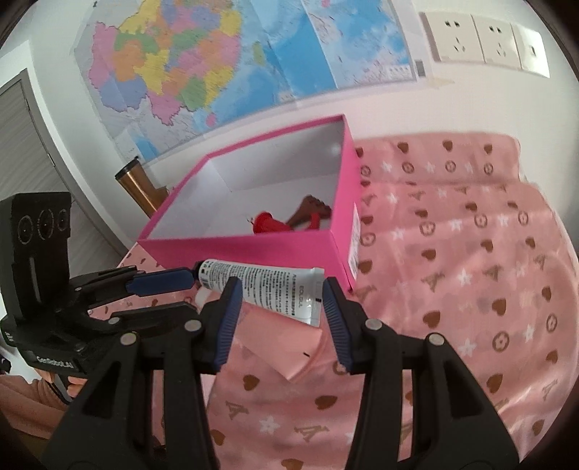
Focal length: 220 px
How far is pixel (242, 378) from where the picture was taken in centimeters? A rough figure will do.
19 cm.
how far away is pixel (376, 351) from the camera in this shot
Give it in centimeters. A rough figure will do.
6 cm.
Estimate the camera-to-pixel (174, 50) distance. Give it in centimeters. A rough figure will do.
32 cm.
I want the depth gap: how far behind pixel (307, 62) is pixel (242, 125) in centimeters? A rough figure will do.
13 cm.
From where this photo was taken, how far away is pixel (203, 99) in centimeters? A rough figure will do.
40 cm.
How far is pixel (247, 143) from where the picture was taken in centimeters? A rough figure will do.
39 cm.
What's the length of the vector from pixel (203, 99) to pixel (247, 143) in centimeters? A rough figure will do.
16 cm.
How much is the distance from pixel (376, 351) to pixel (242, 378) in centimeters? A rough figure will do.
19 cm.
